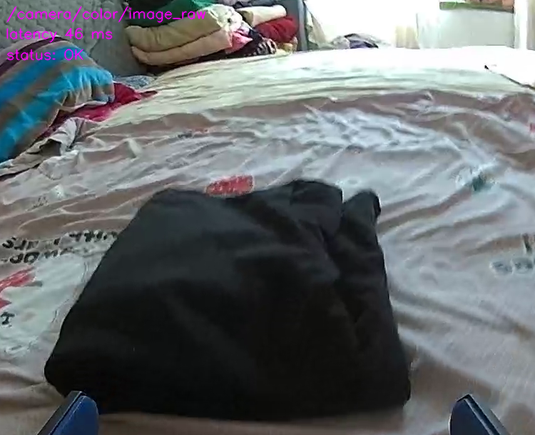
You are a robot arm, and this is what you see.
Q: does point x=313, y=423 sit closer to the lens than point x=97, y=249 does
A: Yes.
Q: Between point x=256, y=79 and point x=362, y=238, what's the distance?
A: 106 cm.
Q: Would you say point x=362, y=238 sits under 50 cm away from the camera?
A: Yes.
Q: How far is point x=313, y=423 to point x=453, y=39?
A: 287 cm.
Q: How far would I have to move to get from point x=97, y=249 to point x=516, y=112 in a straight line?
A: 67 cm.
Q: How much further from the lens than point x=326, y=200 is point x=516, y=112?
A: 31 cm.
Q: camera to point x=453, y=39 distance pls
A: 249 cm.
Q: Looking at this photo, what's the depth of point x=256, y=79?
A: 125 cm.
